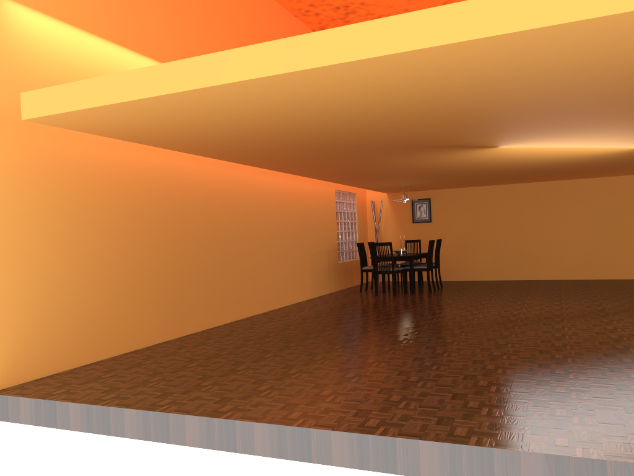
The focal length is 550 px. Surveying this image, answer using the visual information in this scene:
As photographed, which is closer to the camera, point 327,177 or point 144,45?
point 144,45

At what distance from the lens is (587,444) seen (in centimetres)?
230

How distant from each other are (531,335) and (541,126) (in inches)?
68.6

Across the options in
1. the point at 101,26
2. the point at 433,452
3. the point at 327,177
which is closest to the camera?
the point at 433,452

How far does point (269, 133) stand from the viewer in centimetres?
415

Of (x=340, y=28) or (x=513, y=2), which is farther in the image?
(x=340, y=28)

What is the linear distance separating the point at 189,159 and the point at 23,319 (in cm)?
239

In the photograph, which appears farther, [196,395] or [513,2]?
[196,395]

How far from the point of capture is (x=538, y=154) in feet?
19.6

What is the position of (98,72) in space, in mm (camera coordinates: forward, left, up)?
(4534, 1802, 1363)

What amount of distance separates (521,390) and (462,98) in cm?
174

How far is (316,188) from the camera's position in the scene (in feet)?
28.3

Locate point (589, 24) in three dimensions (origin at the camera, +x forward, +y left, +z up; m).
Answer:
(2.19, -1.09, 0.85)

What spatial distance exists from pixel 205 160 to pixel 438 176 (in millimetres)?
3532

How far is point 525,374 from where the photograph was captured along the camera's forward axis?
3435 mm

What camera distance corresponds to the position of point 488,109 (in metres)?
3.65

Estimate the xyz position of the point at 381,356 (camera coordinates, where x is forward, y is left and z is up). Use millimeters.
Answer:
(4119, -485, -890)

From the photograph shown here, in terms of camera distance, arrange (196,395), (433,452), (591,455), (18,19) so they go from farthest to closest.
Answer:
1. (18,19)
2. (196,395)
3. (433,452)
4. (591,455)

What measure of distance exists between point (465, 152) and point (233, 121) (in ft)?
9.31

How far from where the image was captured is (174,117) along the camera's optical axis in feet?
11.4

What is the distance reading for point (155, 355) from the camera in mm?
4534

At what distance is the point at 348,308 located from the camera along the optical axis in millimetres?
6912

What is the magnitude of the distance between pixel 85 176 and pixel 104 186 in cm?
22
